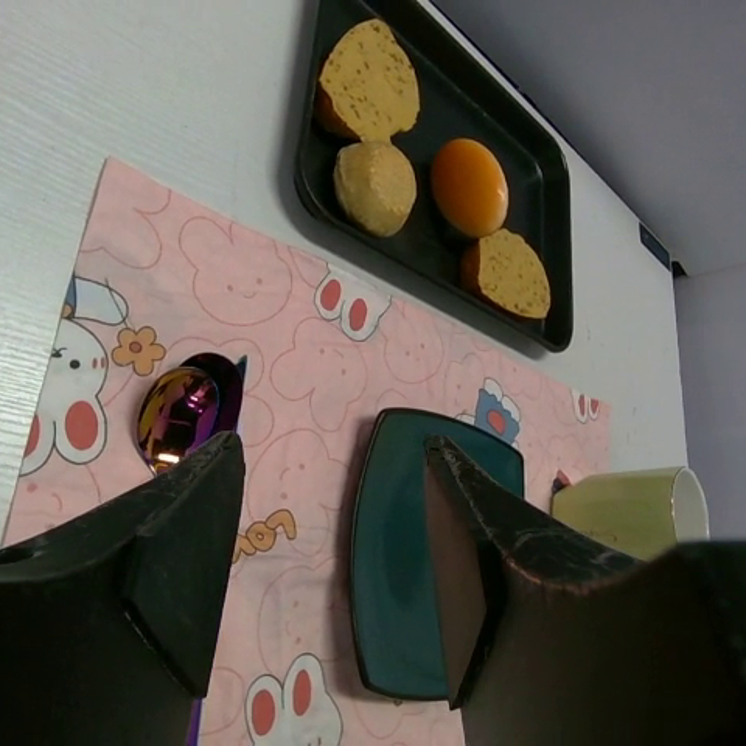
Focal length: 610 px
Input: Is the glossy orange-brown oval bun at (467, 174) positioned to the left or right of the gripper in this frame?
Output: right
Input: how far is the glossy orange-brown oval bun at (467, 174) in front of gripper along the direction its pointing
In centimetres, please.
Output: approx. 34.8 centimeters
